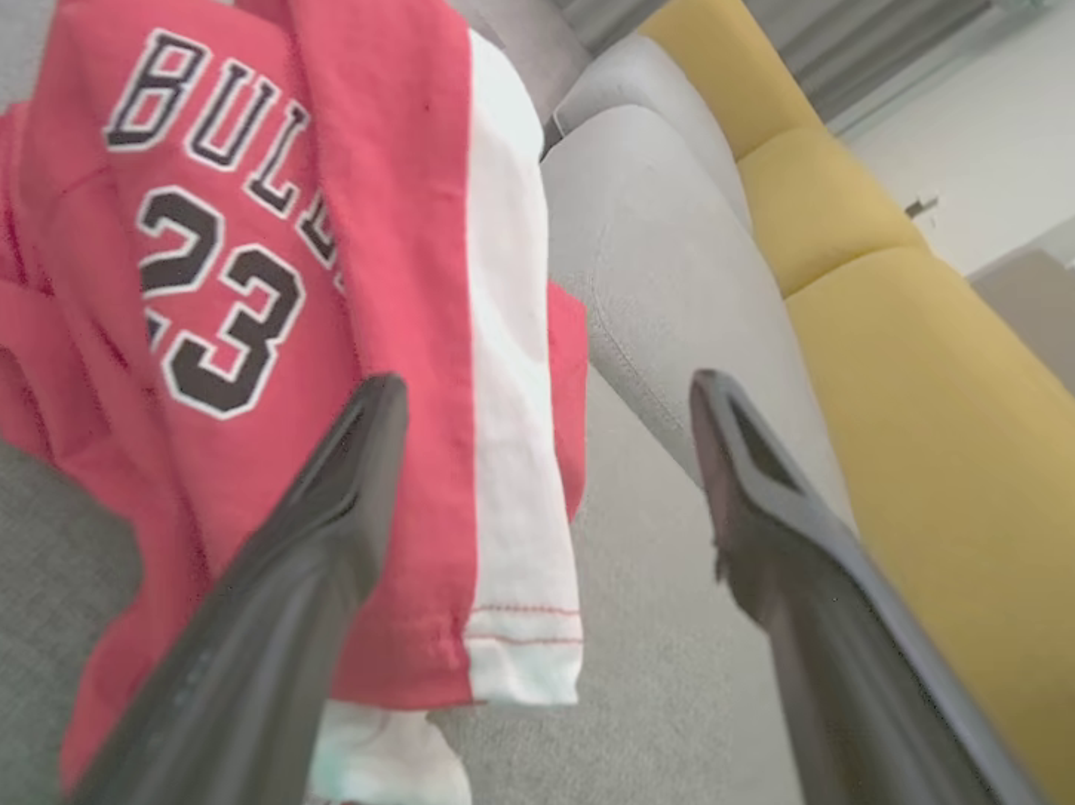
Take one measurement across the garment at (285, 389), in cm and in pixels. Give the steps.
True size ≈ 13.2 cm
Edges: (24, 449), (582, 322)
Apparent size = √((582 - 24)² + (449 - 322)²) = 572 px
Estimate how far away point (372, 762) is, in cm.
13.1
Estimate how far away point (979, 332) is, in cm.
120.8
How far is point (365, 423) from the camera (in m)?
0.094
